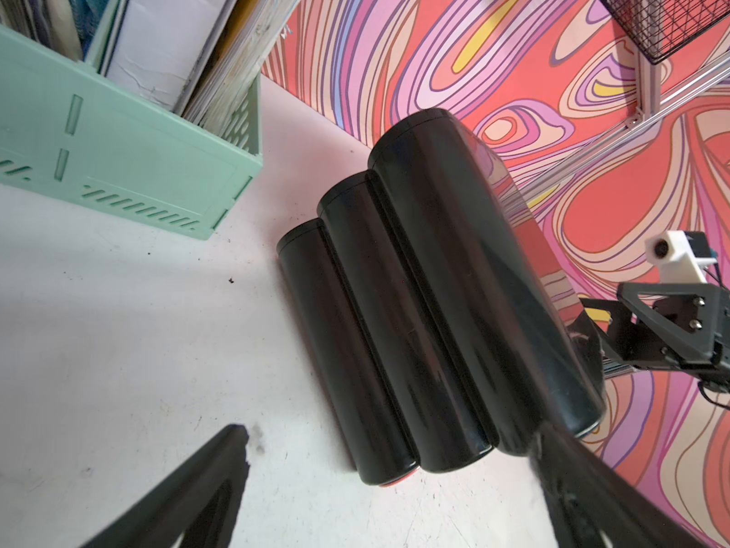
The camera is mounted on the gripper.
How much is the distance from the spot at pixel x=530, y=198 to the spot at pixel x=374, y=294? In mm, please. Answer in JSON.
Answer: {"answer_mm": 790}
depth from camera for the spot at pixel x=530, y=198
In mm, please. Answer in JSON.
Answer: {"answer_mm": 819}
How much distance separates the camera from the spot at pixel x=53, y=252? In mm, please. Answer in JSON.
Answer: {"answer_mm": 184}
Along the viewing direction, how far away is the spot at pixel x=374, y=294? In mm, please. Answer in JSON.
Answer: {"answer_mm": 211}
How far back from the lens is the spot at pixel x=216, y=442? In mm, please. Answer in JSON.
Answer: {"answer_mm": 88}
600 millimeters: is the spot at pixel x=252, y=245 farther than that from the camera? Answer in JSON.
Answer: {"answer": false}
